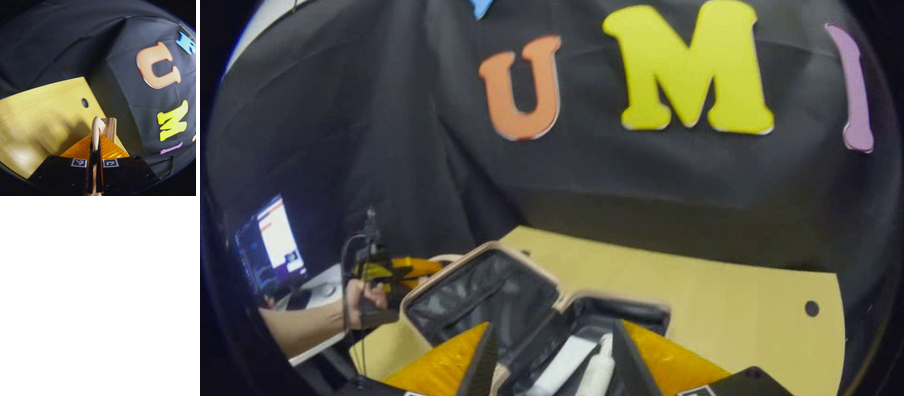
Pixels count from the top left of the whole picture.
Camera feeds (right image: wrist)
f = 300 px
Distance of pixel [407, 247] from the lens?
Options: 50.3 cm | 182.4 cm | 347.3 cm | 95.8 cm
95.8 cm
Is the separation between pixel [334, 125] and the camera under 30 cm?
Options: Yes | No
No
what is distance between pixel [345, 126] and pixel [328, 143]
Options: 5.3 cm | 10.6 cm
10.6 cm
